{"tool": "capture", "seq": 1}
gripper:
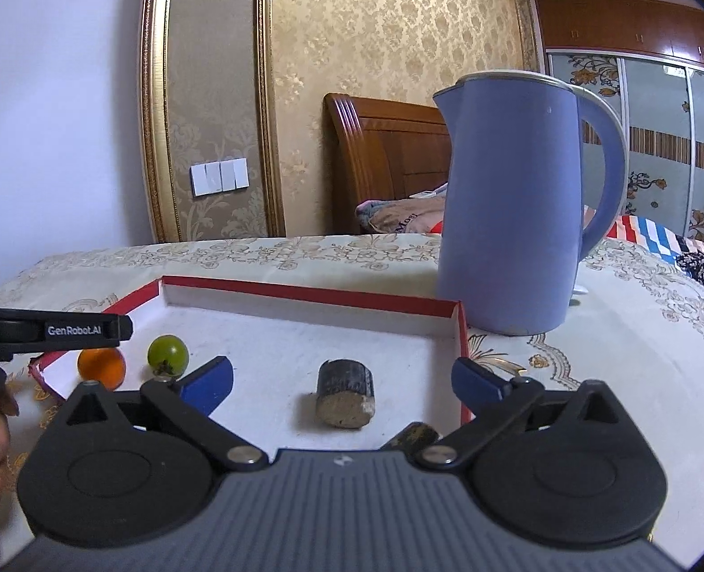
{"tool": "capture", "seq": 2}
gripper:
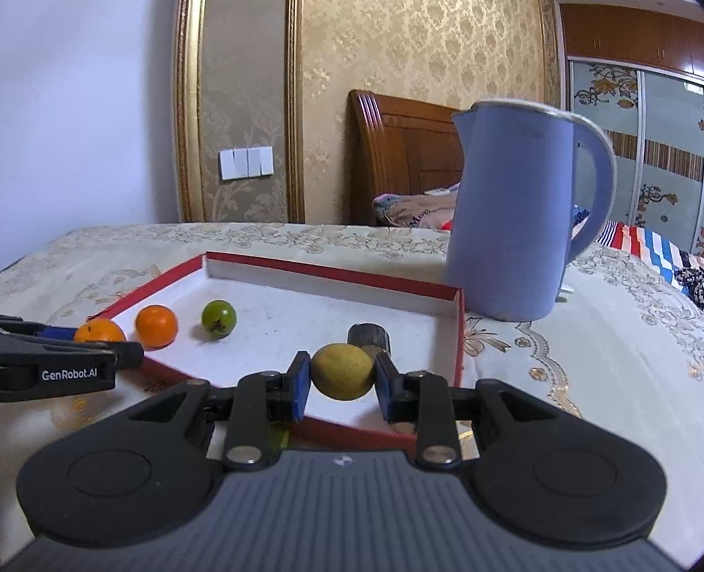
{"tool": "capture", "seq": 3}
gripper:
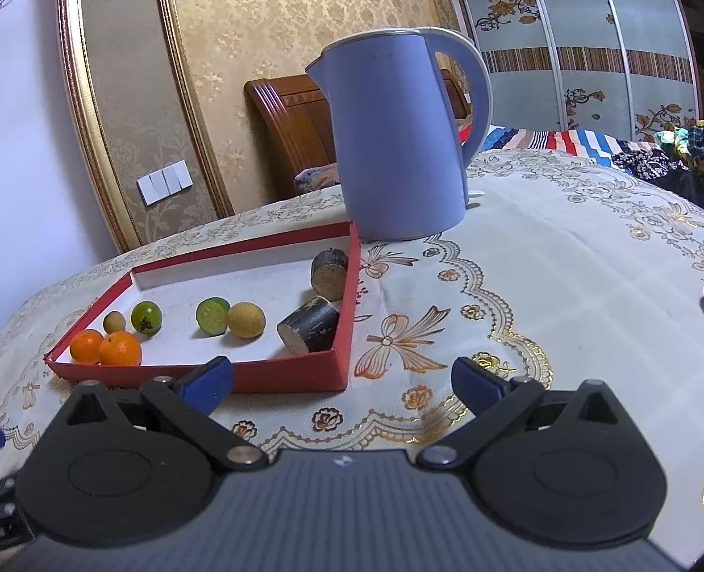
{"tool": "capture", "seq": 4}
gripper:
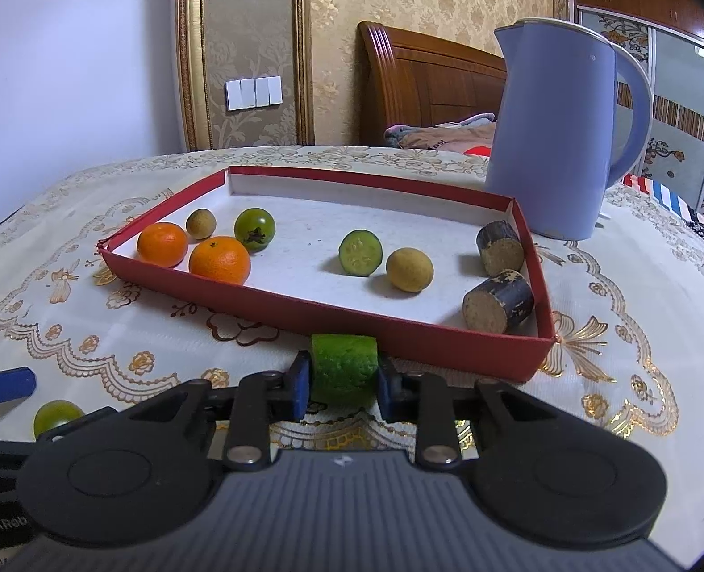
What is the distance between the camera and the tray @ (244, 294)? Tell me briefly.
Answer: Roughly 18.2 centimetres.
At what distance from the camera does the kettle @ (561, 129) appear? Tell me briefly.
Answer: 25.5 centimetres from the camera.
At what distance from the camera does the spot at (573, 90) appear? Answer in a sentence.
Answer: It's about 22.8 centimetres away.
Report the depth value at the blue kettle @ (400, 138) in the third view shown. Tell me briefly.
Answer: 31.6 centimetres, roughly.
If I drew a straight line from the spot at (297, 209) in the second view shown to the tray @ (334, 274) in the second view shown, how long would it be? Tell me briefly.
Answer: Just about 80.6 centimetres.
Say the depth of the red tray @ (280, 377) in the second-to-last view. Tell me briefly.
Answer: Close to 18.9 centimetres.
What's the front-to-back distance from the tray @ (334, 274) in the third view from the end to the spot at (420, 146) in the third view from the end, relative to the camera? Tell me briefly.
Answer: Roughly 92.7 centimetres.
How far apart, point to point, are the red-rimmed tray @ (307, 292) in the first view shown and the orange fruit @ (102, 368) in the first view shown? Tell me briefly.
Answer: Around 19.0 centimetres, point to point.
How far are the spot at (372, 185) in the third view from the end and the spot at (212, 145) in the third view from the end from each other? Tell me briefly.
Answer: Roughly 57.5 centimetres in a straight line.
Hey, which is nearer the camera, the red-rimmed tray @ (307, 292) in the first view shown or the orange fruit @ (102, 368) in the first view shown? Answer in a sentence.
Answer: The orange fruit is closer to the camera.
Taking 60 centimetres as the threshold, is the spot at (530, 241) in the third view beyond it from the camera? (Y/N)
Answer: N
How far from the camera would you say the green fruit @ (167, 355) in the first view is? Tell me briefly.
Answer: Roughly 21.9 centimetres.
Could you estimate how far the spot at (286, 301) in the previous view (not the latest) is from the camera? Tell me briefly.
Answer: 29.4 centimetres or so.
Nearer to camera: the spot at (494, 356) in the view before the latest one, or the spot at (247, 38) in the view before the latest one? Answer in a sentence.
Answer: I'd say the spot at (494, 356) in the view before the latest one.
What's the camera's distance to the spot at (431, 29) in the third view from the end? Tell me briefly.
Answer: 121.1 centimetres or so.
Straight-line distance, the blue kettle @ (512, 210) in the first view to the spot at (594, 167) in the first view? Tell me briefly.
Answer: Around 332.6 centimetres.
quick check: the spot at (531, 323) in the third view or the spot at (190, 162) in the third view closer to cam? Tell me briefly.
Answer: Looks like the spot at (531, 323) in the third view.
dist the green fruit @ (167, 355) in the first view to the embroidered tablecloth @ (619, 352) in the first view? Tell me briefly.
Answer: Roughly 38.3 centimetres in a straight line.
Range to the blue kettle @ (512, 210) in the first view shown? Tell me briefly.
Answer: Looks like 25.0 centimetres.
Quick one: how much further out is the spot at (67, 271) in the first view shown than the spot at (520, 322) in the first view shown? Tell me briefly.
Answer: About 20.0 centimetres further away.
